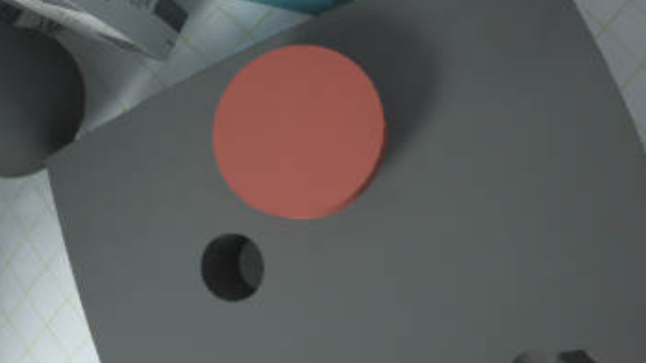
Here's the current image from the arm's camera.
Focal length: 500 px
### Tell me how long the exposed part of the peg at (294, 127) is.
around 1.3 centimetres

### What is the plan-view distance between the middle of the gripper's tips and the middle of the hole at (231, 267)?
around 4.8 centimetres

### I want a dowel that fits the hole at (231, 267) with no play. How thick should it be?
around 2.2 centimetres

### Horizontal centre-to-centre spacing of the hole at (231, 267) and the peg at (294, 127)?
around 4.7 centimetres

